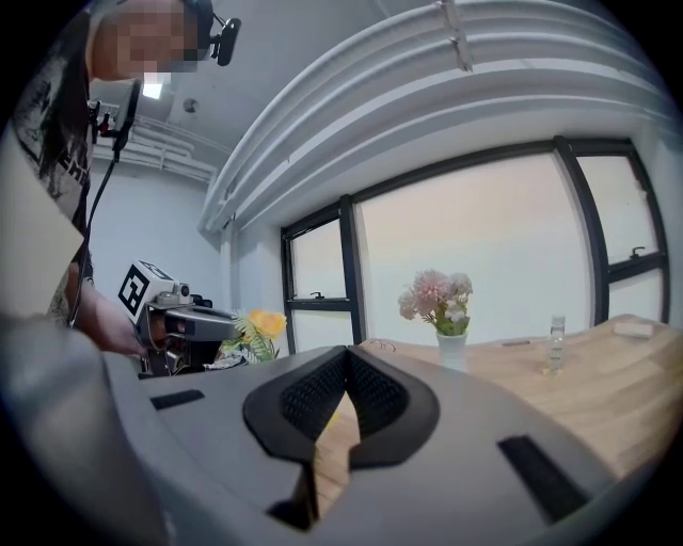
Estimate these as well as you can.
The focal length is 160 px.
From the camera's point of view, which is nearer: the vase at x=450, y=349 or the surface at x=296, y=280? vase at x=450, y=349
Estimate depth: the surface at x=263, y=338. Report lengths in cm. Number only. 17.7
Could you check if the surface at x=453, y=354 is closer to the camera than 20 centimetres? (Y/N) N.
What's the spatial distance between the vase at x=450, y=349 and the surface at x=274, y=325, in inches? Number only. 11.6
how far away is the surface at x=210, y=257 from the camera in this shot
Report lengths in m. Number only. 1.963
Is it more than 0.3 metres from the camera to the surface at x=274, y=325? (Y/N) N.
